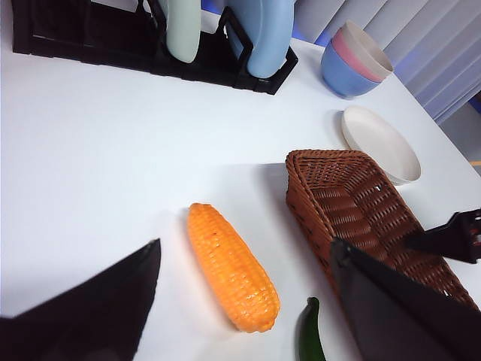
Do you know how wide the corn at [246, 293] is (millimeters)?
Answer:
Roughly 46 mm.
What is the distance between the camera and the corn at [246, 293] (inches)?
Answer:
Roughly 11.6 in.
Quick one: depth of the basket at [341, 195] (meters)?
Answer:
Roughly 0.528 m.
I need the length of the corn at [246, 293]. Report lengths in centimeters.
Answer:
Roughly 13.6 cm.
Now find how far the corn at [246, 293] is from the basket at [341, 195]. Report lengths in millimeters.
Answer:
Roughly 285 mm.
